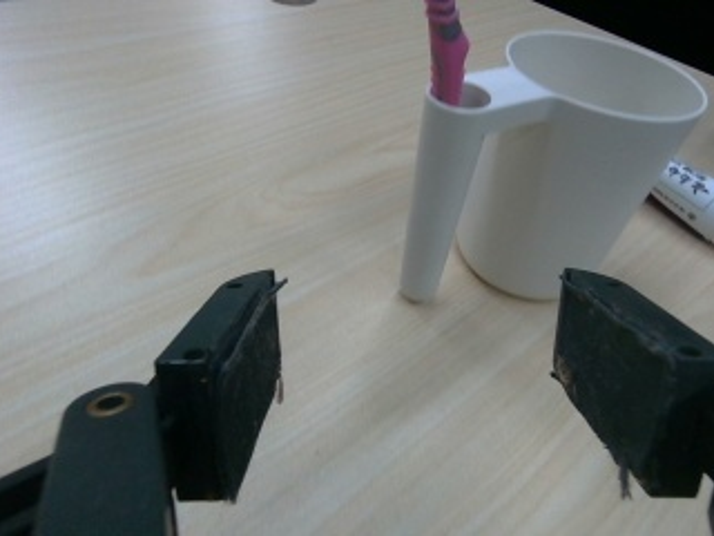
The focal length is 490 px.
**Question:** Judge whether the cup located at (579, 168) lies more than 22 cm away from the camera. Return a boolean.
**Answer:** false

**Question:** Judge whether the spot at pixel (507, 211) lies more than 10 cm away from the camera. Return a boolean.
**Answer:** true

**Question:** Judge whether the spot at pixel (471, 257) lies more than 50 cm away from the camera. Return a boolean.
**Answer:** false

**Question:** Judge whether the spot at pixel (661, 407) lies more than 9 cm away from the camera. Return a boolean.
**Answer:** false

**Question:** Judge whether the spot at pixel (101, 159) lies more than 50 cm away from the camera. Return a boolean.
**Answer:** false

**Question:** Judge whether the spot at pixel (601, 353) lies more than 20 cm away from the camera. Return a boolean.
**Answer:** false

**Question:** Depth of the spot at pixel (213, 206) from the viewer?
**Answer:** 25.5 cm

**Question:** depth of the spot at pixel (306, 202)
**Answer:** 26.4 cm

